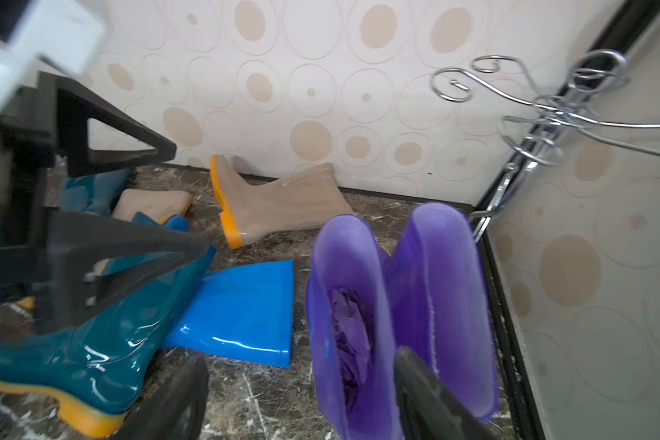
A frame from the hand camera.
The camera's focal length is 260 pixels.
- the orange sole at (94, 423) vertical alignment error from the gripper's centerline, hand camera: Down: 282 mm.
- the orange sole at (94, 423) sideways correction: Left: 269 mm.
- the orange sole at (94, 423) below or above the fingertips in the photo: Below.
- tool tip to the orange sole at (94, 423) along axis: 120 mm.
